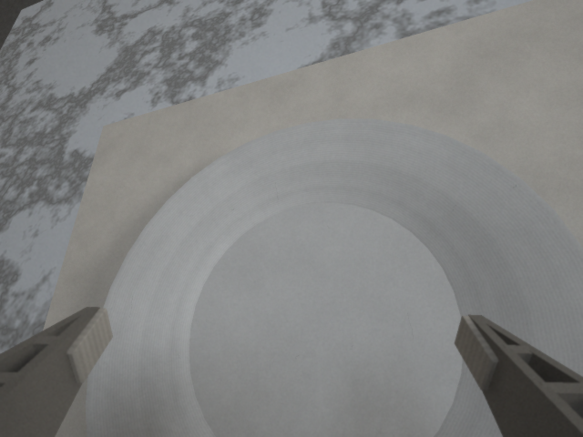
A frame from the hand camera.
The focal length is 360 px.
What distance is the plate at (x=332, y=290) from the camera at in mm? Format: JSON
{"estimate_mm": 186}

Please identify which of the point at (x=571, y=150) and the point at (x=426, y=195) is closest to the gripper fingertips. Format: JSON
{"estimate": "point at (x=426, y=195)"}

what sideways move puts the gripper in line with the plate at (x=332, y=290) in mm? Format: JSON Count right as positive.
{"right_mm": 23}

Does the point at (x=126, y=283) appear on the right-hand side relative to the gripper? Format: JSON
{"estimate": false}

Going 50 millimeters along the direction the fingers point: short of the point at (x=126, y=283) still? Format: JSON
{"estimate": true}

